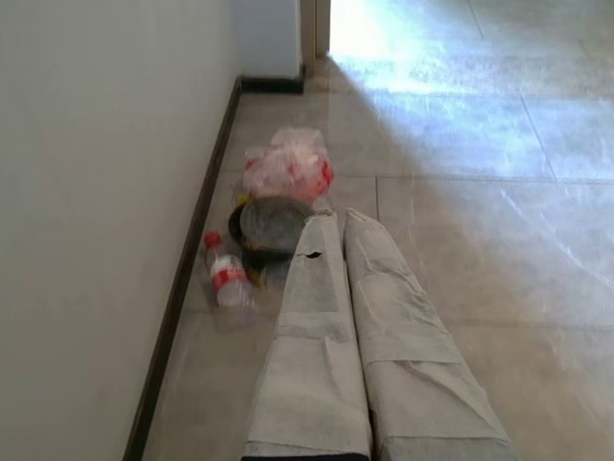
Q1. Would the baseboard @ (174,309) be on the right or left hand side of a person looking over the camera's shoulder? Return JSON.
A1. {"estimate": "left"}

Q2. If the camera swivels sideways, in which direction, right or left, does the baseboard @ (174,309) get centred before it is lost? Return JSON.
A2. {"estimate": "left"}

